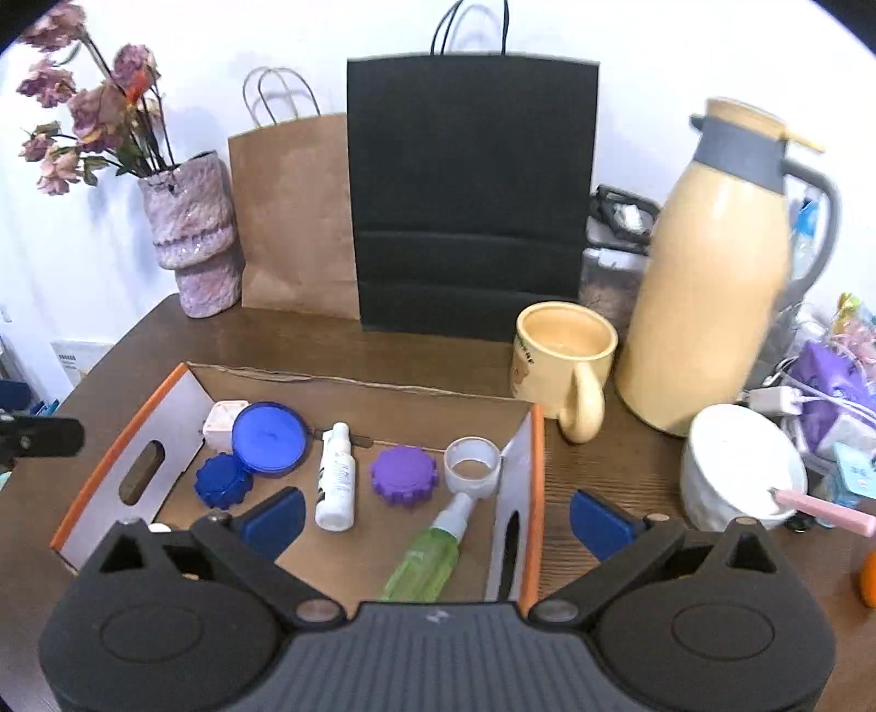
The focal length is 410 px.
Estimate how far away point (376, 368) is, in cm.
44.4
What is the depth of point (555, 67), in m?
0.271
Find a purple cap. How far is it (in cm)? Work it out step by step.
Position in the image: (403, 473)
Edges: (371, 472), (438, 478)
Apparent span = √((438 − 371)² + (478 − 472)²) = 67 px
Physical span ≈ 5.3 cm
Distance from the camera = focal length × physical span ÷ apparent span = 410 × 5.3 ÷ 67 = 32.4 cm
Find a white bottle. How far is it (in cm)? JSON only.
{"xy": [335, 491], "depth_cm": 28.7}
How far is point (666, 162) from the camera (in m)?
0.387
